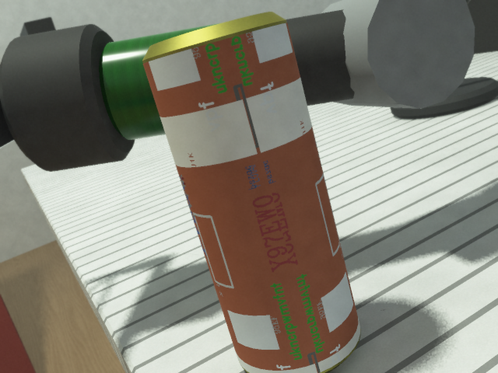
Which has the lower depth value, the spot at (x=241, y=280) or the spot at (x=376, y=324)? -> spot at (x=241, y=280)
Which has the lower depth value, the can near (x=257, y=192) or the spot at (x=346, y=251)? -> can near (x=257, y=192)
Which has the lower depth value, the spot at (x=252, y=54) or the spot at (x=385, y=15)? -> spot at (x=252, y=54)
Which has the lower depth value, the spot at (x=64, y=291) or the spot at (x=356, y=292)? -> spot at (x=356, y=292)
